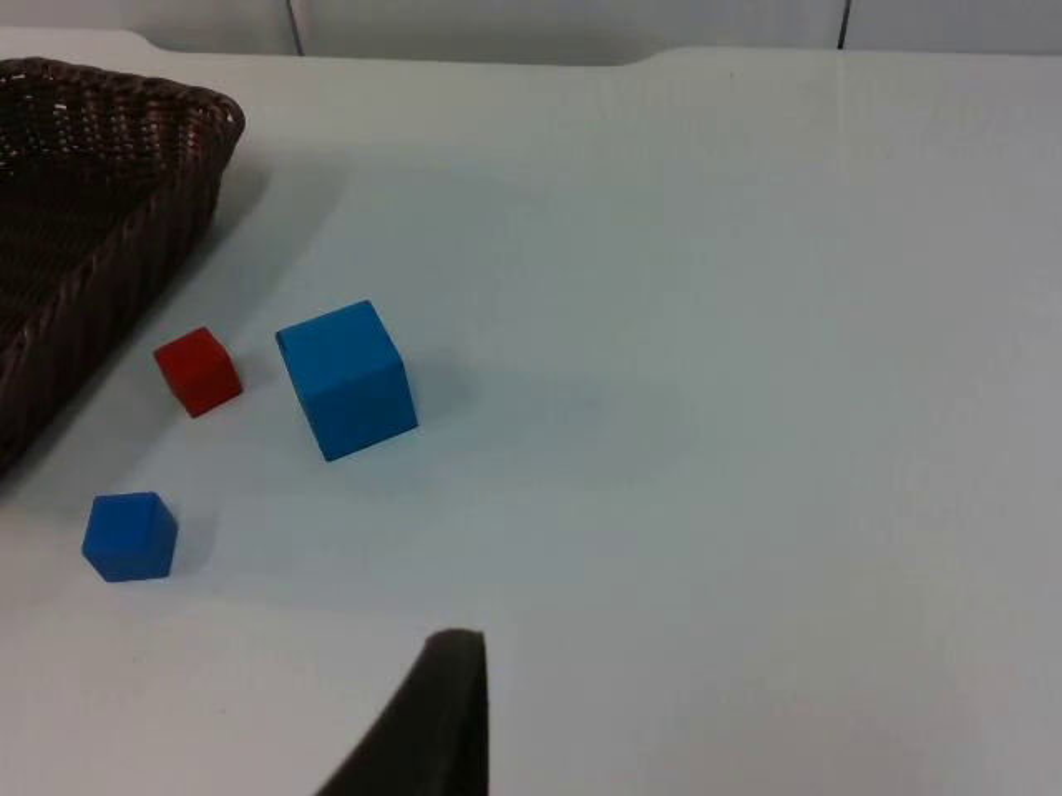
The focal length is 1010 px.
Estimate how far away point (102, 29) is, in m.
0.78
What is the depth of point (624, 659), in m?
0.42
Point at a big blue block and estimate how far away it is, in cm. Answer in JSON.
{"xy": [341, 355], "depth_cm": 47.4}
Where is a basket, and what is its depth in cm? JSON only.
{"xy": [112, 158], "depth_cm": 62.8}
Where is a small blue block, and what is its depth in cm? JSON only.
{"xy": [130, 538], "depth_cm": 44.1}
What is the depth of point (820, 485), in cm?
47.1
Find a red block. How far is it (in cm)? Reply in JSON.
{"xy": [196, 365], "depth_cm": 50.7}
